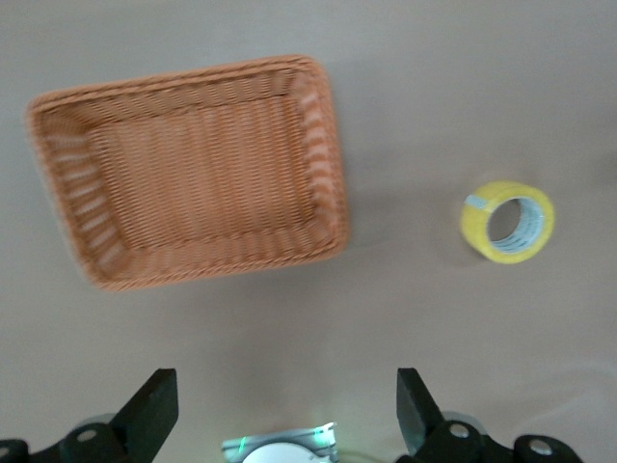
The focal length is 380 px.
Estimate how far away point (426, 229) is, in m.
0.54
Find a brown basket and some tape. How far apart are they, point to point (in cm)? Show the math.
Brown basket: pixel (194, 174), depth ~ 49.6 cm
Tape: pixel (532, 231), depth ~ 51.7 cm
Offset across the image ~ 47.0 cm
Depth offset = 51.7 - 49.6 = 2.1 cm
Distance = sqrt(offset across the image**2 + depth offset**2) = sqrt(47.0**2 + 2.1**2) = 47.0 cm
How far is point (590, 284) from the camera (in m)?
0.58
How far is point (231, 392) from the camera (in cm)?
60.6
